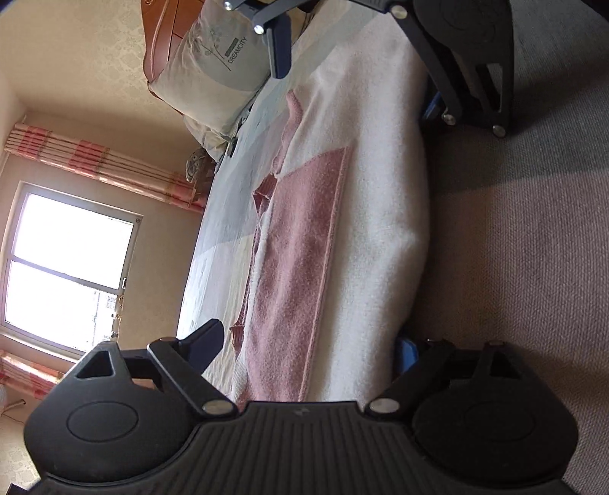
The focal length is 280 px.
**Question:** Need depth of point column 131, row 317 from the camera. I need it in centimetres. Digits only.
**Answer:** 199

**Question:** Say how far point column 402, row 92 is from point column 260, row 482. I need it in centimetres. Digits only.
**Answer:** 21

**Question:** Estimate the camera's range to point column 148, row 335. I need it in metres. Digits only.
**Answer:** 2.04

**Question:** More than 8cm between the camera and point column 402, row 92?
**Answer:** yep

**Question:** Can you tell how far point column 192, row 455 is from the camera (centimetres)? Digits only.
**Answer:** 5

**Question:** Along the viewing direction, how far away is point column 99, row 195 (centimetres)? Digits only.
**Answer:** 188

